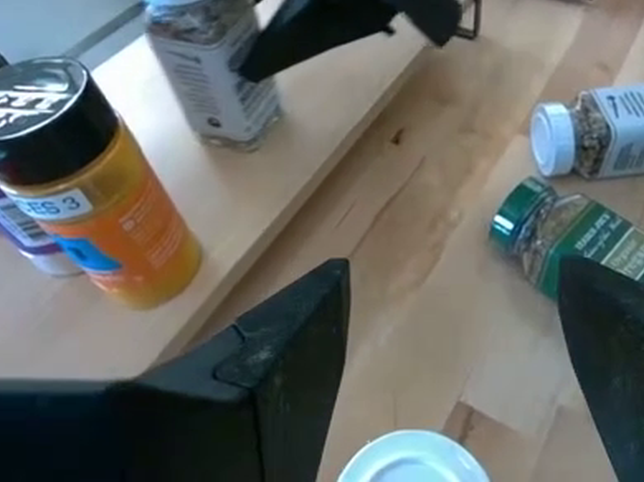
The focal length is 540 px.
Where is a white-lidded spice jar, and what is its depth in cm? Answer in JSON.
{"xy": [633, 129], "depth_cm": 30.7}
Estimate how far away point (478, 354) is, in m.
0.271
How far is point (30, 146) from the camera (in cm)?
16.8
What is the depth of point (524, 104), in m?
0.387
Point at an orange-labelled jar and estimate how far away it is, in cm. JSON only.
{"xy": [35, 118], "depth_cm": 16.9}
